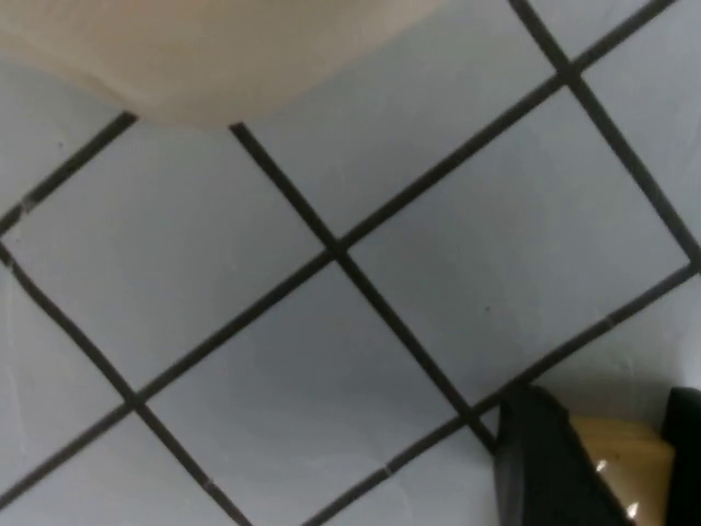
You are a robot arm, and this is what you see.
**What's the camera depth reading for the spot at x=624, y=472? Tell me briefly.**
It's 113 millimeters away.

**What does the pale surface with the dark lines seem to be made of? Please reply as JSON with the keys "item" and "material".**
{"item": "pale surface with dark lines", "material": "probably ceramic tile, or a smooth sheet printed to look like it"}

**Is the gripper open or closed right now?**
Partly open

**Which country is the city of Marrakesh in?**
Morocco

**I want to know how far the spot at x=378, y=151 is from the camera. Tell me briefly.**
Somewhere near 123 millimeters.

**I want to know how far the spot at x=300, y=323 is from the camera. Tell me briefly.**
It's roughly 131 millimeters from the lens.

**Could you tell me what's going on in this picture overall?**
A camera looks down at a whitish surface crossed by a diagonal grid of dark lines. Black gripper fingers reach in at the bottom right, with a shiny orange-yellow object between them. A smooth, blurry beige shape fills part of the top left.

